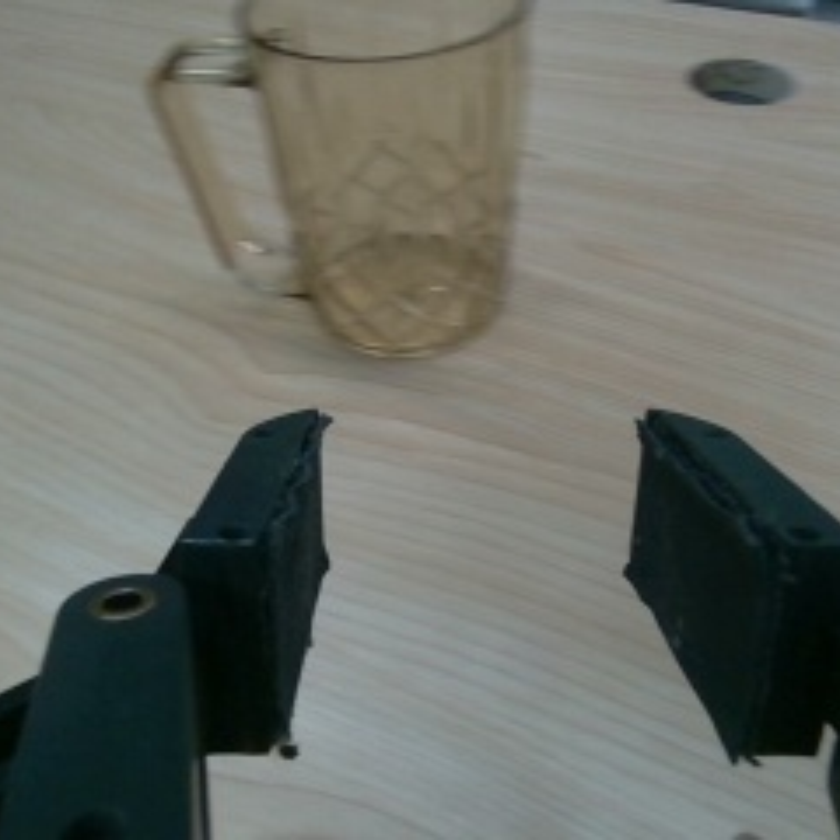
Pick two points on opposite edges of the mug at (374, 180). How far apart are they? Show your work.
True size ≈ 10.1 cm
Edge pixels: (187, 180), (516, 180)
Size in pixels = 516 - 187 = 329 px
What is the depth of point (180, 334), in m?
0.266
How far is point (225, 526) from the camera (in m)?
0.074
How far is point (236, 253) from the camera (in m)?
0.258
